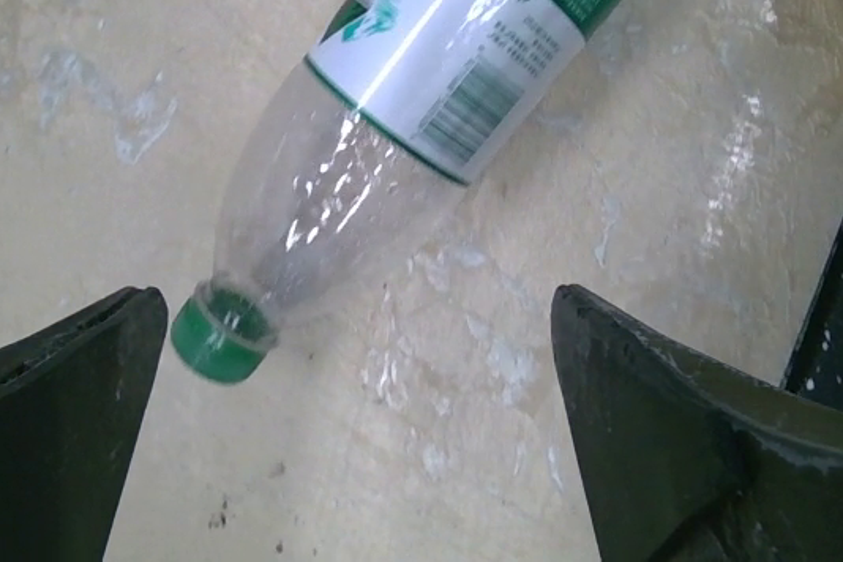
Verify: TCP axis passes within 3 centimetres of the green cap. No.
